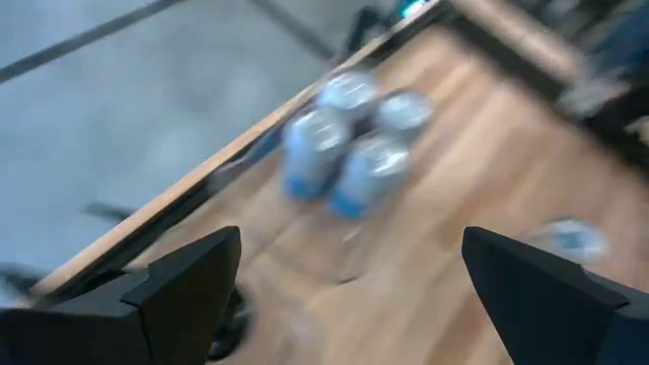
Give me the side offset to the silver soda can located at (316, 131), measured from the fingertips. Measure in inches.

Left: 0.8 inches.

What's the camera depth reading for the silver soda can located at (316, 131), in inches?

About 12.7 inches.

